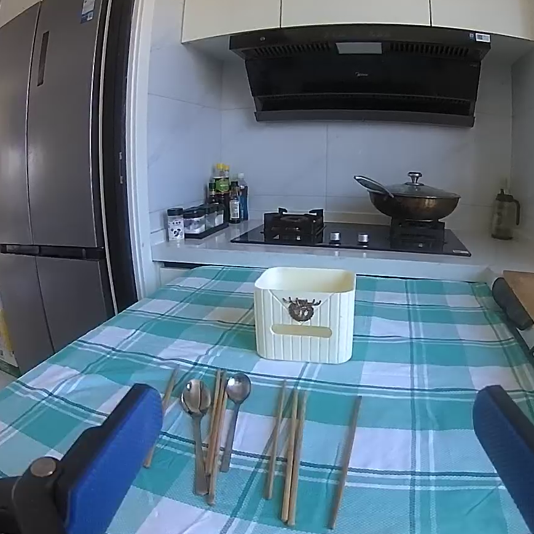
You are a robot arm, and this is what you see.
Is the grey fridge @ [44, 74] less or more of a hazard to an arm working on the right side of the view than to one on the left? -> less
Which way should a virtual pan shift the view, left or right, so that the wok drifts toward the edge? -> left
